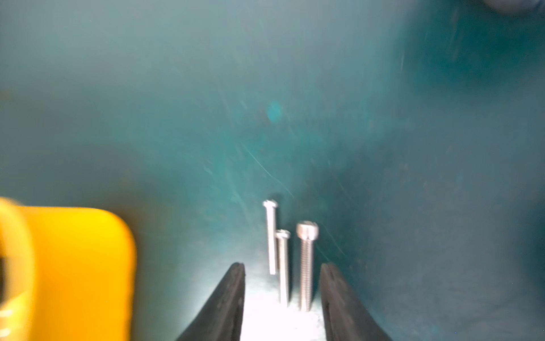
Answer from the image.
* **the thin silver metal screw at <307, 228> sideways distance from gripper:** 2.1 cm to the right
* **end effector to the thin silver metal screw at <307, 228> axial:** 3.1 cm
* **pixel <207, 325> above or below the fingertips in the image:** below
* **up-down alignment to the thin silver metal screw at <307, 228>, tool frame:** 0.2 cm up
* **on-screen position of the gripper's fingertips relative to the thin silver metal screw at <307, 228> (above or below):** below
